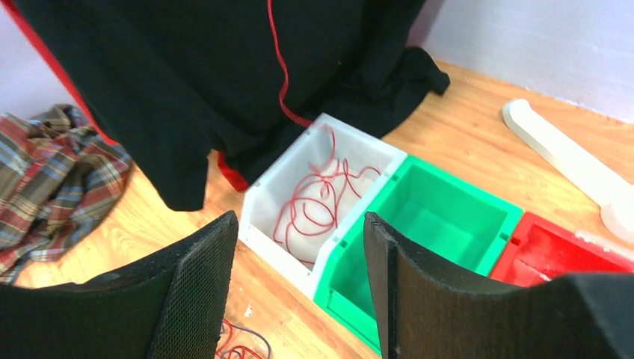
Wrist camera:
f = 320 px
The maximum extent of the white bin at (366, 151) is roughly 183 mm.
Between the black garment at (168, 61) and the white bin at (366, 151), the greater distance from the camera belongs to the white bin.
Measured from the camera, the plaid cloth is 440 mm away.
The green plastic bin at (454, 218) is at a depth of 363 mm.
